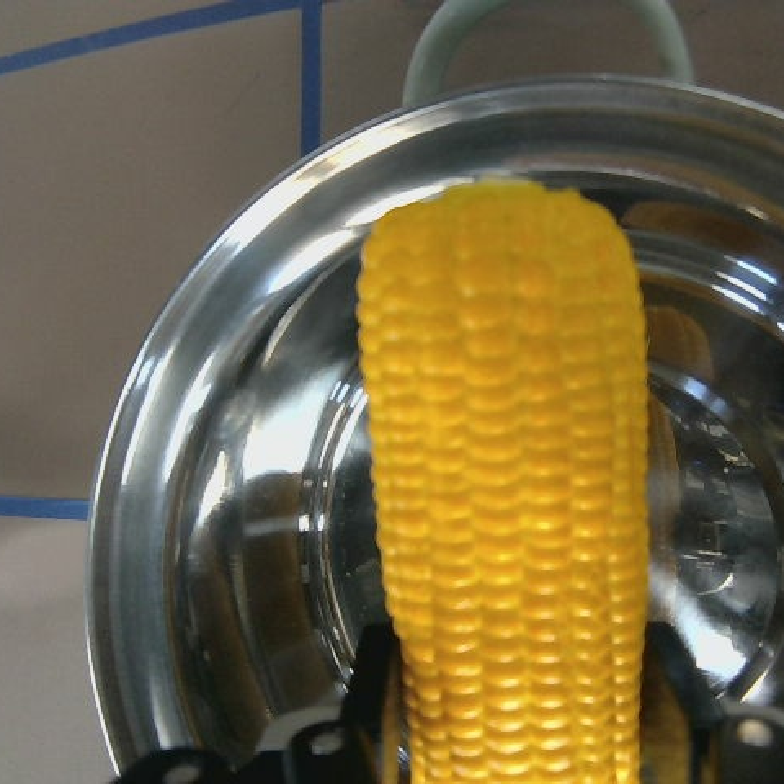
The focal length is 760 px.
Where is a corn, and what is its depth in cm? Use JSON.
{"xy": [502, 327], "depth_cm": 12.8}
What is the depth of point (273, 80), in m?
0.347
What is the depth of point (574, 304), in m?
0.128
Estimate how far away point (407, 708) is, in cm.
14.6
